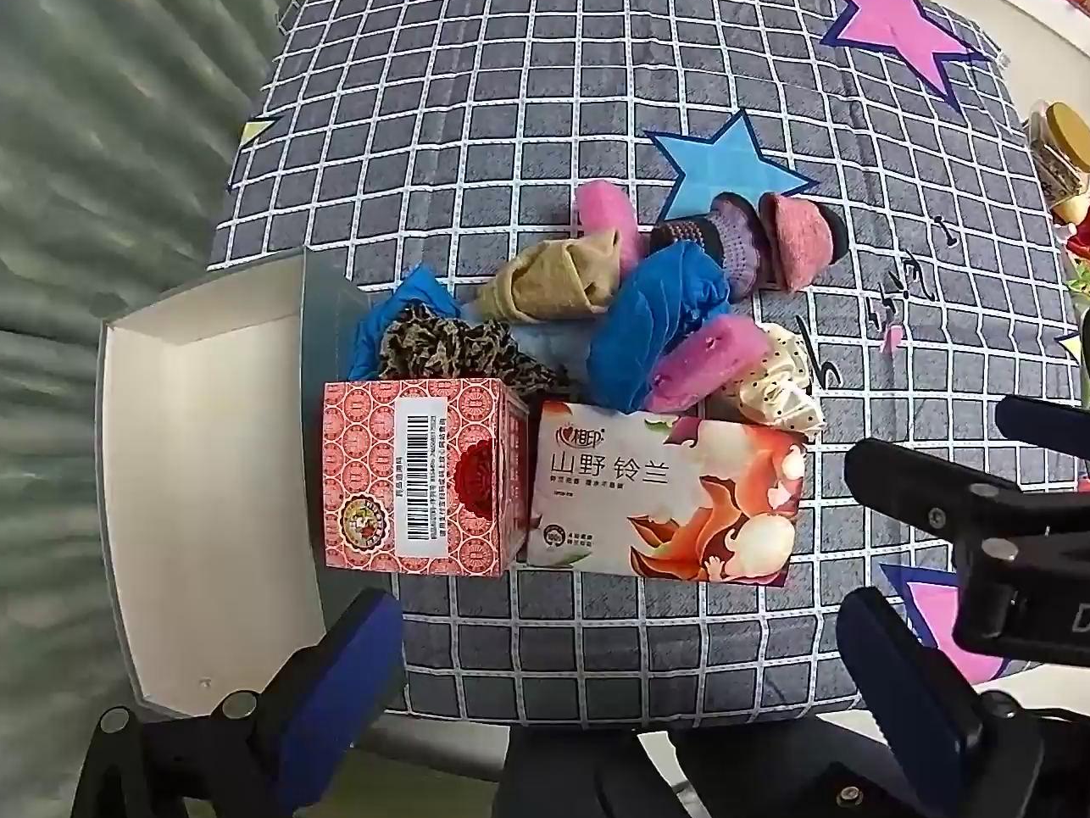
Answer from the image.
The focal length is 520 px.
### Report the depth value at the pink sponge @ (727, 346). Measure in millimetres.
258 mm or so.

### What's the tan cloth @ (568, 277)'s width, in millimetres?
The tan cloth @ (568, 277): about 44 mm.

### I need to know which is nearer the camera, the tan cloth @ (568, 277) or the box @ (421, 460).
That's the box.

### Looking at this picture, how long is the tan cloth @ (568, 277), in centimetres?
close to 7.8 cm

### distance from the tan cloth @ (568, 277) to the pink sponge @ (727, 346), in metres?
Estimated: 0.090 m.

